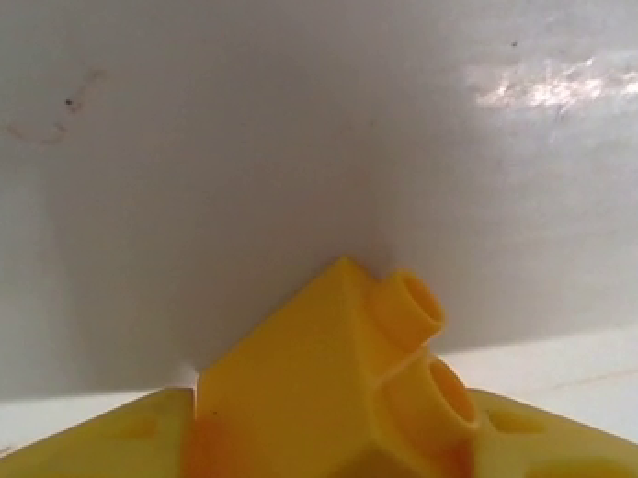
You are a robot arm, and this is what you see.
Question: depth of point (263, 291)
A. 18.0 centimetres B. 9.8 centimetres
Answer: B.

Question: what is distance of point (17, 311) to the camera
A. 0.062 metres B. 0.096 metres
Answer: B.

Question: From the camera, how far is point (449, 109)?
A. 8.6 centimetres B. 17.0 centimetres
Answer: A.

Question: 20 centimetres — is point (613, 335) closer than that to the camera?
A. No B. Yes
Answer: B.

